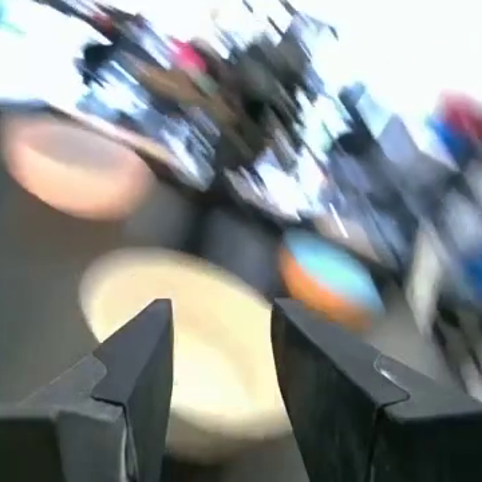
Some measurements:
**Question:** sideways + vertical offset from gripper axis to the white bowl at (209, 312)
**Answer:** Shift 0.5 in to the right and 5.5 in down.

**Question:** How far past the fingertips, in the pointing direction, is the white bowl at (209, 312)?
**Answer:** 10.1 in along the approach axis.

